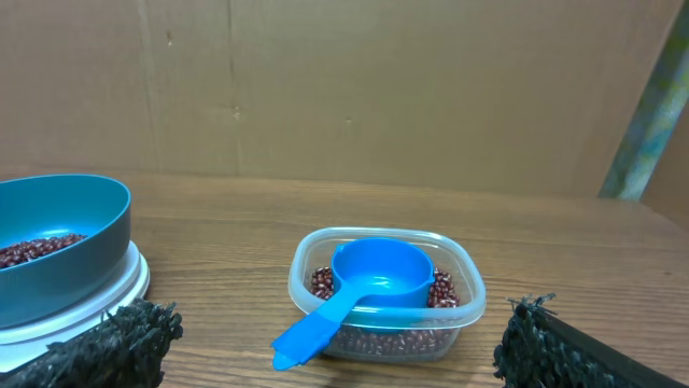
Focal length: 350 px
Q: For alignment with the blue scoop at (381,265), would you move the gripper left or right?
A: Right
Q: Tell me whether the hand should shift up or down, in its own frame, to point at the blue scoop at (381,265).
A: Down
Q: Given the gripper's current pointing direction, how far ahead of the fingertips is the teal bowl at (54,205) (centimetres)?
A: 24.7 centimetres
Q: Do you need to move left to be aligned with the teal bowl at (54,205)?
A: Yes
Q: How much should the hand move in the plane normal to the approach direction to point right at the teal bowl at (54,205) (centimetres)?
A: 30.0 centimetres left; 9.0 centimetres down
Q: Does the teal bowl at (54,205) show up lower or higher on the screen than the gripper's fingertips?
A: Higher
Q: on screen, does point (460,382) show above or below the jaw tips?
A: Below
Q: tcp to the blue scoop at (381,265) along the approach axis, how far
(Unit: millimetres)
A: 207 millimetres
